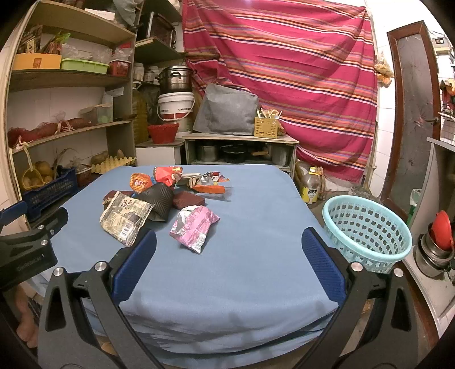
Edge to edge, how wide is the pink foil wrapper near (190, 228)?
The pink foil wrapper near (190, 228): about 2.3 inches.
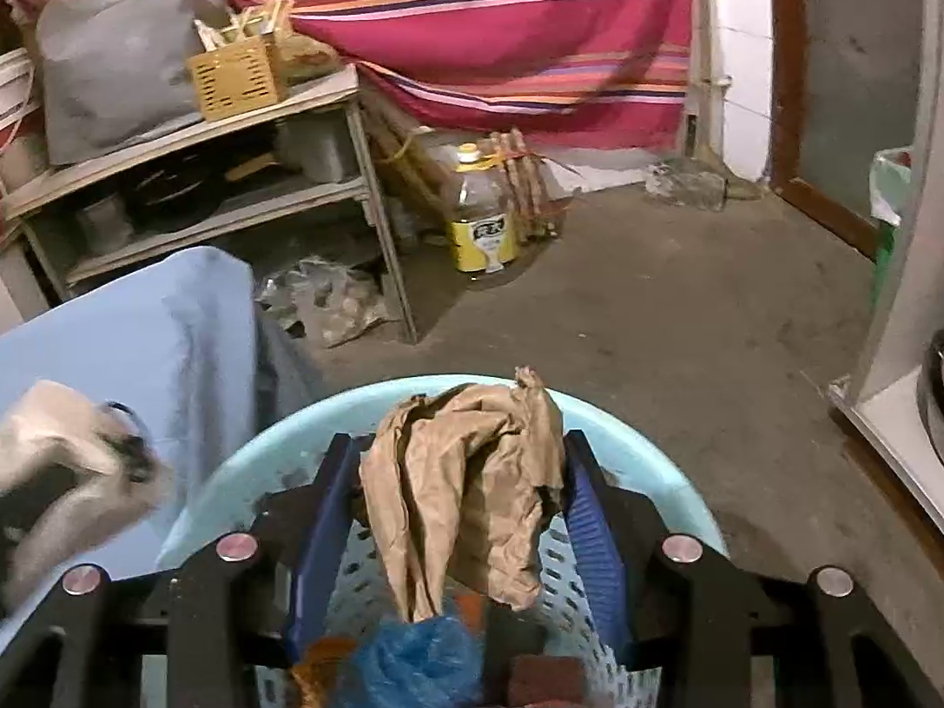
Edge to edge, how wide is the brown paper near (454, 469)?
The brown paper near (454, 469): about 1.6 inches.
